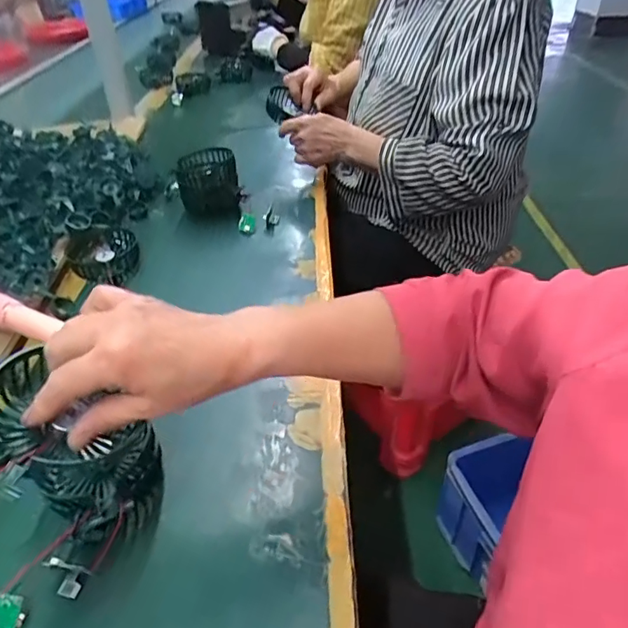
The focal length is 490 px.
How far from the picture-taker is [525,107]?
0.66 meters

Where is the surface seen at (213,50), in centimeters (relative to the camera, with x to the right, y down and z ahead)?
(-37.9, -99.7, 186.7)

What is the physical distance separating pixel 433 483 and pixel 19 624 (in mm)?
1021

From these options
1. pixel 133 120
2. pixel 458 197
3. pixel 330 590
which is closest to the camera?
pixel 330 590

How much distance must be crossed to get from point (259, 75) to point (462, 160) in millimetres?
1228

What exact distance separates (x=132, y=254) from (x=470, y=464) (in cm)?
76.2

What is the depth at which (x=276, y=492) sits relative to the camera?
0.38 m

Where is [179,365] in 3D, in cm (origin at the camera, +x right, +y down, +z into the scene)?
(-7.4, 2.8, 27.3)

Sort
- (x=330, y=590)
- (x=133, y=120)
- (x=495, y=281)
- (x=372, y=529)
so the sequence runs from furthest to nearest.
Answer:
(x=372, y=529) > (x=133, y=120) > (x=495, y=281) > (x=330, y=590)

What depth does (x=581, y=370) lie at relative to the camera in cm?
25.5

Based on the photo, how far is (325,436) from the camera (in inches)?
16.46

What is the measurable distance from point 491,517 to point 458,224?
1.763ft

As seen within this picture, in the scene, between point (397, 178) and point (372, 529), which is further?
point (372, 529)

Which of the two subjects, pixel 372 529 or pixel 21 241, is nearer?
pixel 21 241

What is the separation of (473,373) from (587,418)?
9.3 cm

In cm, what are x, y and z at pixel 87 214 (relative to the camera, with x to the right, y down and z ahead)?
(-33.0, -14.5, 71.8)

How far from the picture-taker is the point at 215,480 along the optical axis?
1.287 feet

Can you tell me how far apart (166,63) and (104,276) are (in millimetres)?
1469

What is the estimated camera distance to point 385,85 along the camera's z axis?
0.81 m

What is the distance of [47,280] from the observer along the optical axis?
0.56 metres

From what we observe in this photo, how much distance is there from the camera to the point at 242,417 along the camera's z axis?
0.44m

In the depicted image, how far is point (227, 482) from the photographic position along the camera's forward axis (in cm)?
39.0

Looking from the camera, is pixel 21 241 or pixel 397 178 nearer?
pixel 21 241
